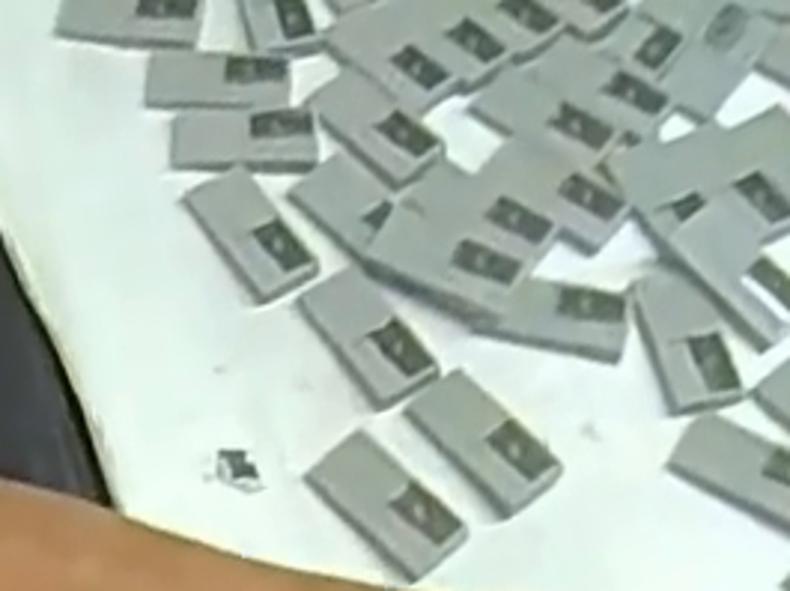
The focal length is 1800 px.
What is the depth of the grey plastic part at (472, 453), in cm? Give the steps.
Edge pixels: (430, 383), (538, 498)
Actual size ≈ 2.8 cm
Size in the image = √((538 − 430)² + (498 − 383)²) = 158 px
Distance from the camera = focal length × actual size / size in the image = 1800 × 2.8 / 158 = 31.9 cm
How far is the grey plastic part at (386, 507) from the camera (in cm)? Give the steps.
Edge pixels: (331, 449), (443, 562)
Actual size ≈ 2.8 cm
Size in the image = √((443 − 331)² + (562 − 449)²) = 159 px
Distance from the camera = focal length × actual size / size in the image = 1800 × 2.8 / 159 = 31.7 cm
